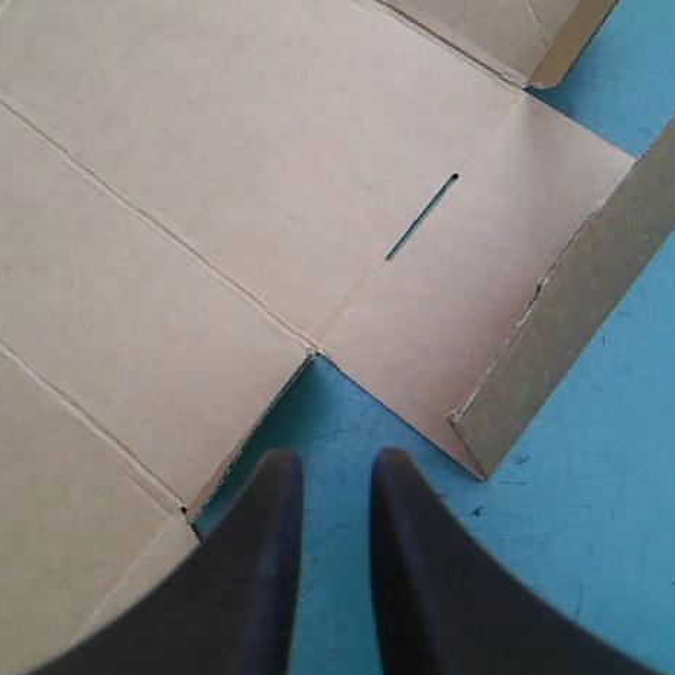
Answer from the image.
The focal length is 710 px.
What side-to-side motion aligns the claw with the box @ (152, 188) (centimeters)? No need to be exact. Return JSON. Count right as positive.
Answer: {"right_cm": -10}
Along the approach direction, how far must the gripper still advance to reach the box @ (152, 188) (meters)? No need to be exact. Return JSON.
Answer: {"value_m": 0.29}
